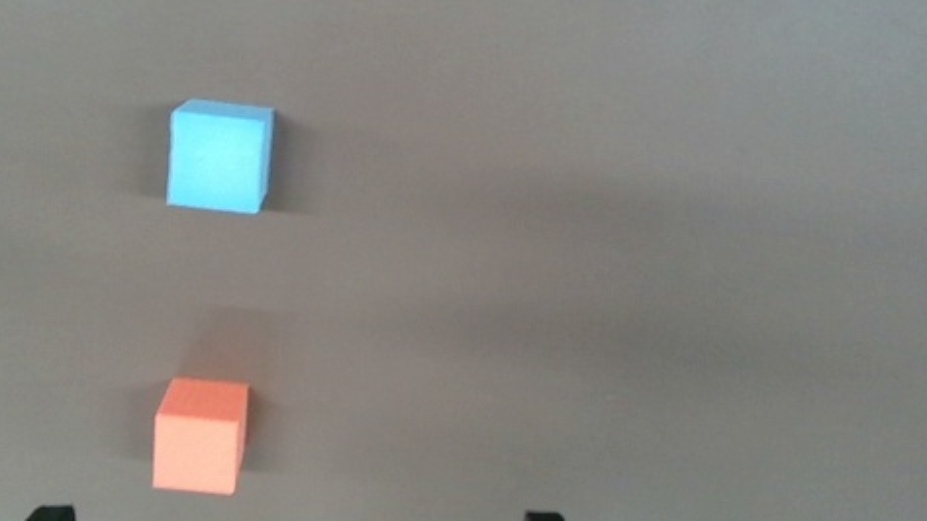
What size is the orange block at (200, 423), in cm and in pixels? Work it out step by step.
Actual size ≈ 8.2 cm
Endpoints: (194, 489), (204, 380)
Size in the image = √((204 − 194)² + (489 − 380)²) = 109 px
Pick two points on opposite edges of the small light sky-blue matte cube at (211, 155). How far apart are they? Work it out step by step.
Actual size ≈ 6.3 cm
Endpoints: (172, 152), (270, 160)
Size in the image = √((270 − 172)² + (160 − 152)²) = 98 px
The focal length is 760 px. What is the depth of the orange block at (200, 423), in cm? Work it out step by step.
Depth = focal length × actual size ÷ size in the image = 760 × 8.2 ÷ 109 = 57.2 cm
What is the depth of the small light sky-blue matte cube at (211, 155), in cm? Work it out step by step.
Depth = focal length × actual size ÷ size in the image = 760 × 6.3 ÷ 98 = 48.9 cm
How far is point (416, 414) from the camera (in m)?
0.62
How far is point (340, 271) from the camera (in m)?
0.58
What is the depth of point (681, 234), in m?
0.57
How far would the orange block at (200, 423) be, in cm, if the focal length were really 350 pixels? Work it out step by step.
Depth = focal length × actual size ÷ size in the image = 350 × 8.2 ÷ 109 = 26.3 cm
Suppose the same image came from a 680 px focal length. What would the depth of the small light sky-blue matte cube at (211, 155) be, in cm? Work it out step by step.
Depth = focal length × actual size ÷ size in the image = 680 × 6.3 ÷ 98 = 43.7 cm
